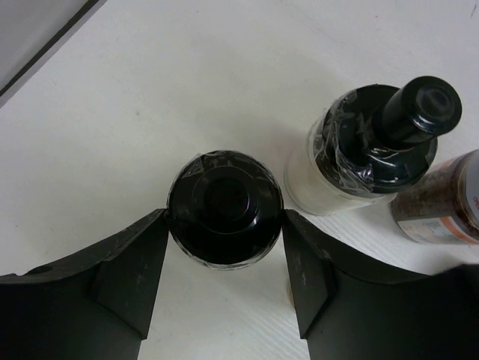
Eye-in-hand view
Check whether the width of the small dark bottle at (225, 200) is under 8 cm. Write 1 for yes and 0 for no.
1

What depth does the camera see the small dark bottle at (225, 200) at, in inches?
4.9 in

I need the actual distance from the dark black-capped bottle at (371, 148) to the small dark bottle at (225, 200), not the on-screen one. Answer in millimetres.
74 mm

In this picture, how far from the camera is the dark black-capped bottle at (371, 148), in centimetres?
13.7 cm

